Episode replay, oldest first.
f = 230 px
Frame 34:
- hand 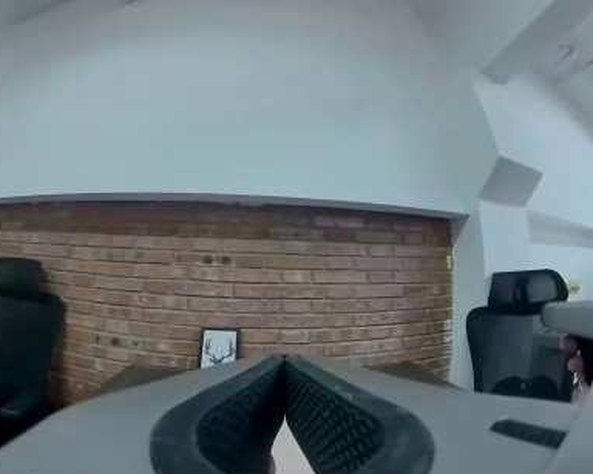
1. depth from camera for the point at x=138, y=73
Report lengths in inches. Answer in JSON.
{"estimate_in": 31.7}
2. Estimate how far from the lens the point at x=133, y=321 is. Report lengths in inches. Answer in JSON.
{"estimate_in": 30.0}
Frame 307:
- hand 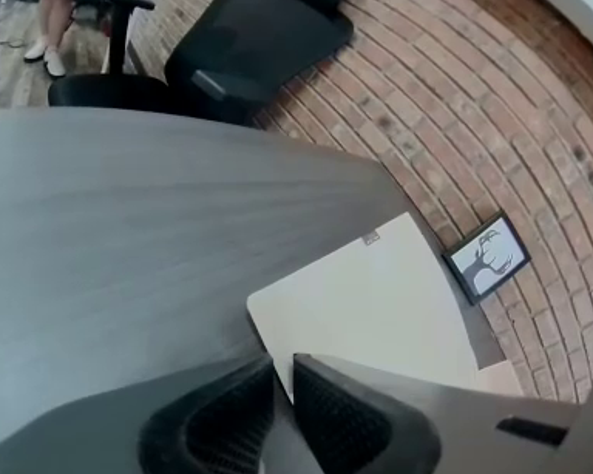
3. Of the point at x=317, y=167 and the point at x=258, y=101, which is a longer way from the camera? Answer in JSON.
{"estimate": "point at x=258, y=101"}
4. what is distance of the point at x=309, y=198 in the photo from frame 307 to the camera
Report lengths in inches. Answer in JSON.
{"estimate_in": 9.4}
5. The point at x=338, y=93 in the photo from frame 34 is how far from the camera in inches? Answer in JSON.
{"estimate_in": 36.4}
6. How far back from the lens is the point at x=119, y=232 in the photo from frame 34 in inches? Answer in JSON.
{"estimate_in": 31.9}
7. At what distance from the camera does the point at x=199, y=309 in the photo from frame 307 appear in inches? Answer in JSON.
{"estimate_in": 4.1}
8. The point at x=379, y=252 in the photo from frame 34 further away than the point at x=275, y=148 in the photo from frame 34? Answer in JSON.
{"estimate": true}
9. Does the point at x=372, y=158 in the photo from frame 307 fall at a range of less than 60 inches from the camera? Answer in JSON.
{"estimate": true}
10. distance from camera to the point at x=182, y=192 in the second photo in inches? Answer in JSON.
{"estimate_in": 5.4}
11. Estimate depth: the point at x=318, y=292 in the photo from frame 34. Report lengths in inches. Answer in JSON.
{"estimate_in": 35.8}
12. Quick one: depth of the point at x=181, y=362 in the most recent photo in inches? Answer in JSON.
{"estimate_in": 3.3}
